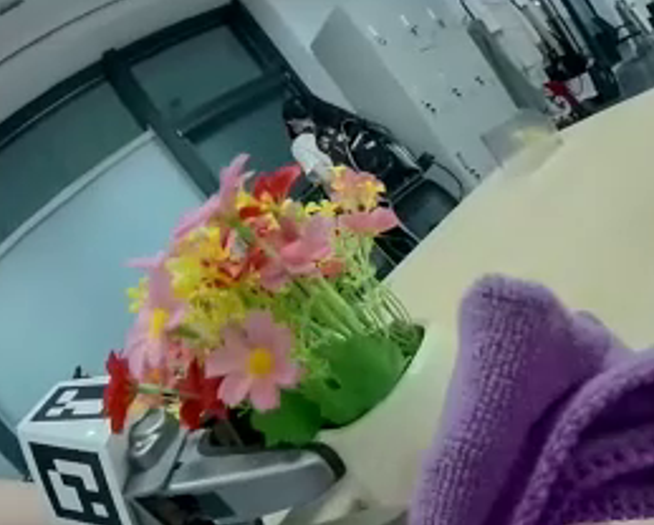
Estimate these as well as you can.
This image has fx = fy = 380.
* **range offset the spot at (417, 39) behind the cloth @ (518, 417):** 2.2 m
* **the spot at (392, 127) range from camera:** 2.5 m
* **the spot at (392, 127)–the cloth @ (518, 417) distance:** 2.6 m
* **depth order the spot at (493, 301) vs the spot at (137, 223) - farther:** the spot at (137, 223)
* **viewer distance to the spot at (188, 172):** 2.5 m
* **the spot at (465, 92) depth value:** 2.4 m
* **depth reading for the spot at (286, 29):** 2.6 m
